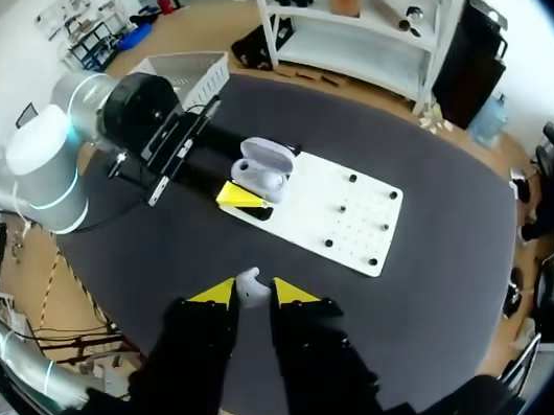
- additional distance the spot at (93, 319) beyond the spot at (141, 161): 901 millimetres
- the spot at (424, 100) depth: 1103 millimetres
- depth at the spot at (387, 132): 400 millimetres
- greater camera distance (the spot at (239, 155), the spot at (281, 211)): the spot at (281, 211)
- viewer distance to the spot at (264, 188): 178 millimetres
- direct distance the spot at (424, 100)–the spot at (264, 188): 1531 millimetres
